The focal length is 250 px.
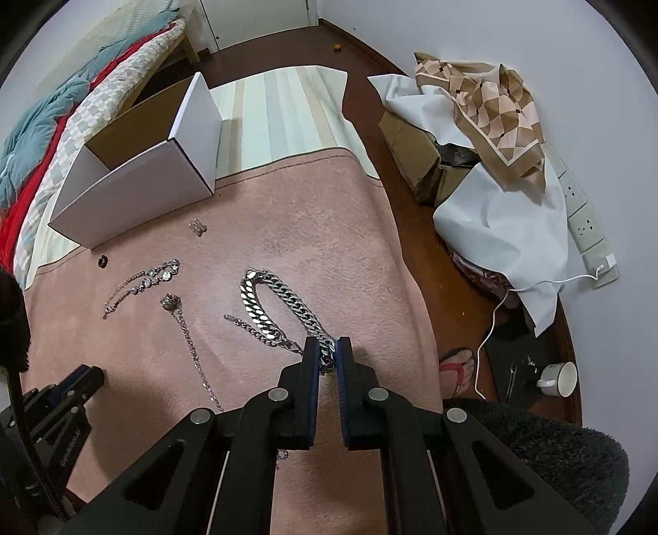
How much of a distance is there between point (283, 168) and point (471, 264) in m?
0.480

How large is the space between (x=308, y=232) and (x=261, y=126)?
0.140 metres

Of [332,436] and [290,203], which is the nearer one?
[332,436]

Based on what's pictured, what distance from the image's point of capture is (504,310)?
21.28 inches

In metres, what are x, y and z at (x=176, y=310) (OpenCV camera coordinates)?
(-0.110, 0.023, 0.163)

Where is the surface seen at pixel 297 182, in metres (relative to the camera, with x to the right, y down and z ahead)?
(-0.023, -0.076, 0.187)

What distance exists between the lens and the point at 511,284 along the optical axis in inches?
15.96

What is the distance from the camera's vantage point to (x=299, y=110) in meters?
0.220

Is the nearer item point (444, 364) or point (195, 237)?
point (195, 237)

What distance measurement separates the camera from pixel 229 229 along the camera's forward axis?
0.179m

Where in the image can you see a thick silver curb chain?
(250,299)

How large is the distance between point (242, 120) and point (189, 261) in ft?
0.543

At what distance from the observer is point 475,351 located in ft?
1.748

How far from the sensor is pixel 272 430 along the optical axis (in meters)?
0.062

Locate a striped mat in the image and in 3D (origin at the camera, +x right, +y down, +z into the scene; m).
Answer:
(284, 115), at (-0.043, -0.168, 0.219)

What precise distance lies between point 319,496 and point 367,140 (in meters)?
0.909

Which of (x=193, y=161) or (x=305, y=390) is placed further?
(x=193, y=161)

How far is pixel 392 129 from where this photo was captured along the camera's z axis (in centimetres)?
61.1

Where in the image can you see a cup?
(559, 379)

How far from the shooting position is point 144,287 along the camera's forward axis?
0.560 ft

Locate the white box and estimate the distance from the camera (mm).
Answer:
(136, 194), 155 mm

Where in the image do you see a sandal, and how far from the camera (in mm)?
[457, 366], 508 mm
